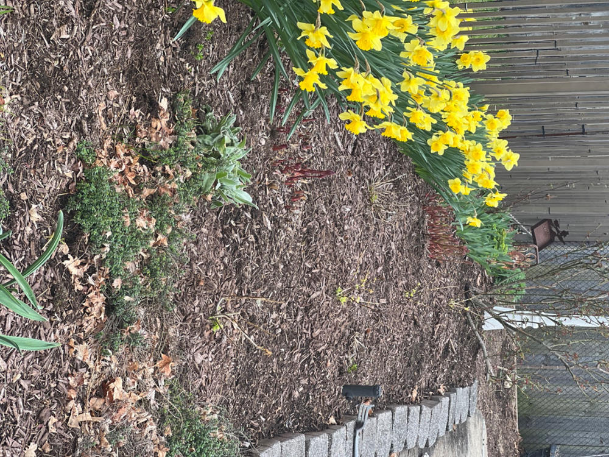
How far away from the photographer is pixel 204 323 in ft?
8.20

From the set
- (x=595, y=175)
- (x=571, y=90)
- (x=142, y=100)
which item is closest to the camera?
(x=142, y=100)

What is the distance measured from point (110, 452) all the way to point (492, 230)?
13.0 feet

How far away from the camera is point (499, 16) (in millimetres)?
3791

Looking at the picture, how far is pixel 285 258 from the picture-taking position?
300 cm

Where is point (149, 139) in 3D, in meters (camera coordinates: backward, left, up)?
(-2.30, 0.61, 0.35)

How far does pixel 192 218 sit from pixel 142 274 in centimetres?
35

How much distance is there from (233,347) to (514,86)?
2.97 metres

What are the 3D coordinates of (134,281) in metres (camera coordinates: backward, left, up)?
(-2.18, 0.63, -0.20)

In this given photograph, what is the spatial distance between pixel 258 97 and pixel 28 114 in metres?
1.19

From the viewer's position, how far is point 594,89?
4195 mm

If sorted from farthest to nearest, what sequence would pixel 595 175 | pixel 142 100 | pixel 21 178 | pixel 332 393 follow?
pixel 595 175 → pixel 332 393 → pixel 142 100 → pixel 21 178

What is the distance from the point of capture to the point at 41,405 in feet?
6.16

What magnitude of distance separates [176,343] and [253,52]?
1407 mm

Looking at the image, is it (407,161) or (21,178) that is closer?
(21,178)

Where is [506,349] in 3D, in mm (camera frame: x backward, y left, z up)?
(-6633, -2290, -1367)

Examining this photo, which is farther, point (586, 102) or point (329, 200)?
point (586, 102)

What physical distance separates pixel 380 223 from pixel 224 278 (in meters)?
1.60

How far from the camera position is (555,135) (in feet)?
15.5

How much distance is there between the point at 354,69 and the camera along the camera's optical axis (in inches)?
80.8

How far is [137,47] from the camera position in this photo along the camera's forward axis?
2268 mm

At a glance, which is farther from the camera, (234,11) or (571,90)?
(571,90)

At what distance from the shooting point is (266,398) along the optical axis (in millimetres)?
2771
